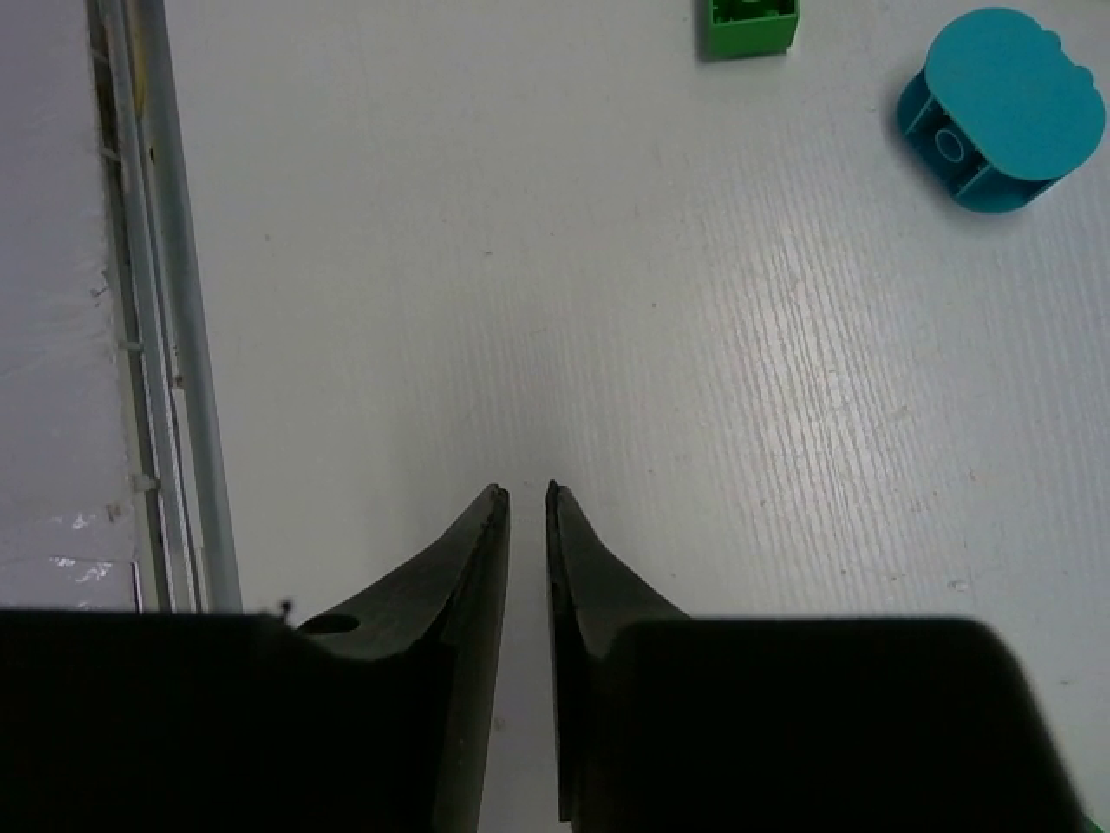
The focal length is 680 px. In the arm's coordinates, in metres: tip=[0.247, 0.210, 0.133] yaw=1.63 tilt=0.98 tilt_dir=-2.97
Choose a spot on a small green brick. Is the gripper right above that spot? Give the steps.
Small green brick: pixel (746, 26)
Where the gripper would land: (587, 495)
Error right in the picture ≈ 0.060 m
Error up in the picture ≈ 0.174 m
Picture right, in the arm's axes = (cos(yaw), sin(yaw)) = (cos(1.63), sin(1.63)) = (-0.059, 0.998)
Picture up, in the arm's axes = (-sin(yaw), cos(yaw)) = (-0.998, -0.059)
Move = error right × picture right + error up × picture up = 0.060 × (-0.059, 0.998) + 0.174 × (-0.998, -0.059) = (-0.177, 0.050) m
Target = tip + move = (0.247, 0.210) + (-0.177, 0.050) = (0.070, 0.260) m
Distance to move = √((-0.177)² + 0.050²) = 0.184 m
Lined up (within 0.02 m)? 0.184 ≥ 0.02, so no
